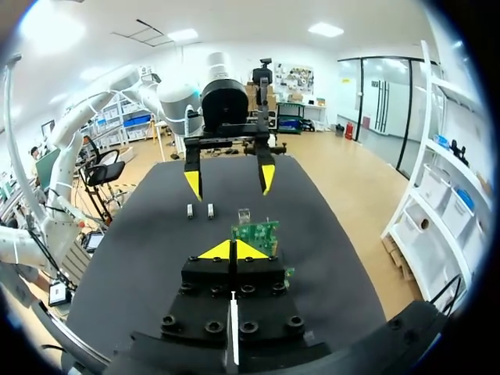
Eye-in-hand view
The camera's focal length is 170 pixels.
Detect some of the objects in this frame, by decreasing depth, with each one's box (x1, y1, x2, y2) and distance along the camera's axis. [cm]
1. cardboard box: [288, 93, 303, 103], 368.6 cm
2. red fire extinguisher: [345, 122, 354, 140], 343.1 cm
3. blue storage bin: [132, 115, 151, 124], 329.6 cm
4. cardboard box: [248, 95, 277, 112], 313.8 cm
5. cardboard box: [245, 84, 275, 96], 312.5 cm
6. green circuit board: [231, 221, 279, 256], 22.9 cm

